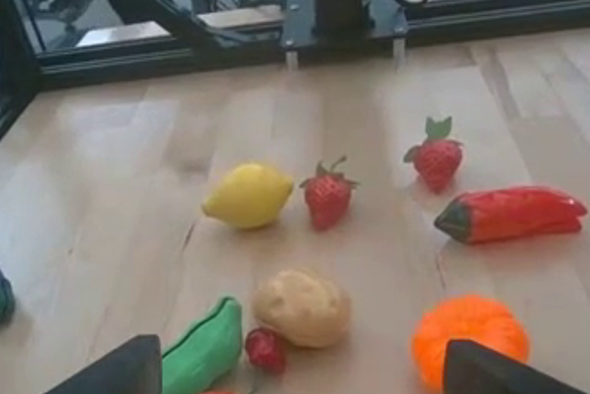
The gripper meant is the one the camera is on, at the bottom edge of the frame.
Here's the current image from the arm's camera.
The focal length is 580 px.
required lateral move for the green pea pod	left
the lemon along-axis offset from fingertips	0.297 meters
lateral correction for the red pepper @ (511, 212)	0.147 meters right
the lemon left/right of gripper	left
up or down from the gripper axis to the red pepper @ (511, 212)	down
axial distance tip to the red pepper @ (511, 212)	0.244 meters
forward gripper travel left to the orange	0.152 meters
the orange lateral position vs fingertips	0.095 meters right
